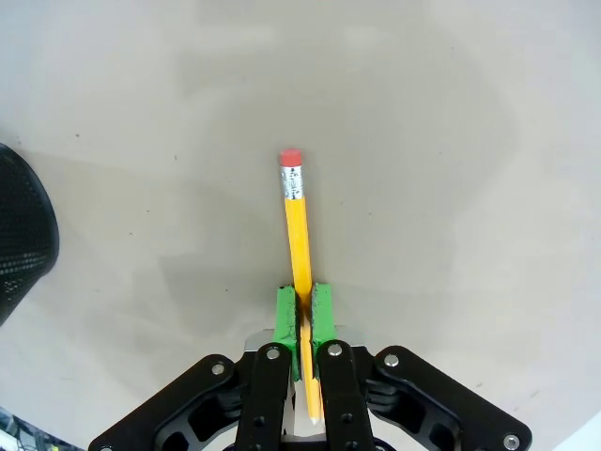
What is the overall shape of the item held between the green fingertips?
Long, thin and straight
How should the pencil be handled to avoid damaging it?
Grip it gently around the shaft and avoid pressing its sharpened tip against hard surfaces.
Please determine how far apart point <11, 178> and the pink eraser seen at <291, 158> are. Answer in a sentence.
The segment joining point <11, 178> and the pink eraser seen at <291, 158> has a length of 122 mm.
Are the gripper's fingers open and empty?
No, they are not.
